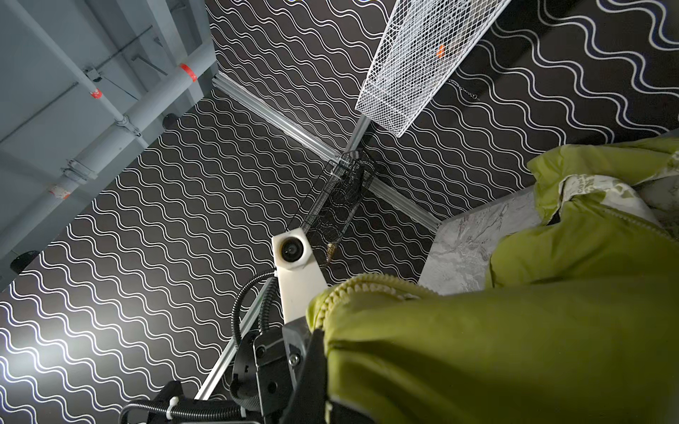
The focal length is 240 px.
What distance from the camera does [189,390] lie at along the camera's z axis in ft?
1.978

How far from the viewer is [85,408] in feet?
1.824

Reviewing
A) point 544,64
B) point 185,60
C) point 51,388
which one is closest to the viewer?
point 544,64

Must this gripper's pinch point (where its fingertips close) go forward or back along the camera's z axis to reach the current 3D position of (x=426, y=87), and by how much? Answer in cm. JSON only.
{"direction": "forward", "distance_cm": 26.6}

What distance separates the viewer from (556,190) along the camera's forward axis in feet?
1.320

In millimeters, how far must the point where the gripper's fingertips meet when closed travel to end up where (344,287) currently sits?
27

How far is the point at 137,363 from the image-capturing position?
0.598 metres

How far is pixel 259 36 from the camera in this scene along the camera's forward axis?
651mm

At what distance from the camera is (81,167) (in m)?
1.833

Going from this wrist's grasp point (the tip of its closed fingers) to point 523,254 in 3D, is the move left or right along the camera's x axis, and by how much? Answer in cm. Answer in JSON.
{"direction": "right", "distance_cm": 30.4}

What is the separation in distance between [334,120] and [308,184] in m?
0.222

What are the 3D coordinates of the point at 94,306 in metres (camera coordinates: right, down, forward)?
(-0.601, 0.242, 0.612)

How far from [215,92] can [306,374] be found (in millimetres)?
998

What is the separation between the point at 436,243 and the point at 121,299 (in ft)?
2.982

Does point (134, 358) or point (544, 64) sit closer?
point (544, 64)

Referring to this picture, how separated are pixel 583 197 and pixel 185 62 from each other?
2901mm

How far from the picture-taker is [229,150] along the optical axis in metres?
0.812

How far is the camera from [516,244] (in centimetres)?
37.4

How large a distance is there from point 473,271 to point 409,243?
0.314m

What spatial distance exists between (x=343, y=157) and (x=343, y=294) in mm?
727

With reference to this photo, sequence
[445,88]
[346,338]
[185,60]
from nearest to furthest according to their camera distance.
[346,338], [445,88], [185,60]

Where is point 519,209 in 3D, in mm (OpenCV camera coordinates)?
(415, 6, 512)

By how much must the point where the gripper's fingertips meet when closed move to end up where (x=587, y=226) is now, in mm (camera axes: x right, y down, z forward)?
(334, -27, 209)

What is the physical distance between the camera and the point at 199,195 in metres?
0.745

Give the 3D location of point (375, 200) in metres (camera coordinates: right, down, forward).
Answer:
(0.174, -0.020, 0.874)

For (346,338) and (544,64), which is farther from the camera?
(544,64)

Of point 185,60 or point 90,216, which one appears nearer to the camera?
point 90,216
